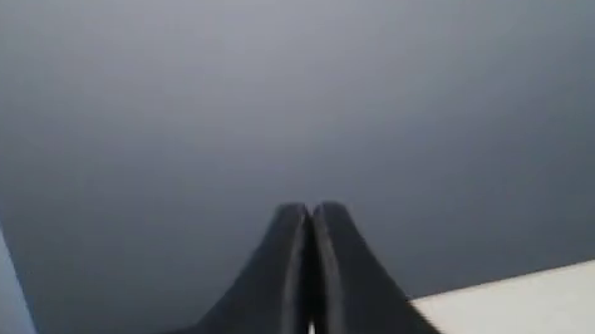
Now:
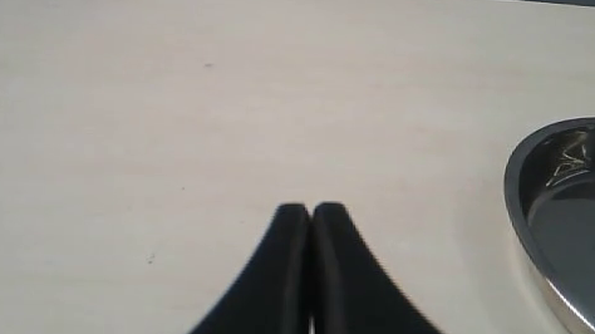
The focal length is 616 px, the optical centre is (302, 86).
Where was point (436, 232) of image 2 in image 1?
out of view
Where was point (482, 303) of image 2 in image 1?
out of view
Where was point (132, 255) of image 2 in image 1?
out of view
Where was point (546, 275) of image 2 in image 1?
out of view
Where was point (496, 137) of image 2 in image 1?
out of view
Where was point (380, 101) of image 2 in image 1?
out of view
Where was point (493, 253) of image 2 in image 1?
out of view
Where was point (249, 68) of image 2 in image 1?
out of view
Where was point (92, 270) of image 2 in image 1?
out of view
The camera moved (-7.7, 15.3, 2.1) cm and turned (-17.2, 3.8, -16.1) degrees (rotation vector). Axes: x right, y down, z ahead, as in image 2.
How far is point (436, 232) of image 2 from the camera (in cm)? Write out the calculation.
Same point in image 1: out of view, so can't triangulate
Estimated depth ≈ 38.1 cm
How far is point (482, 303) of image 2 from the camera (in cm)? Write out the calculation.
Same point in image 1: out of view, so can't triangulate
Estimated depth ≈ 34.0 cm
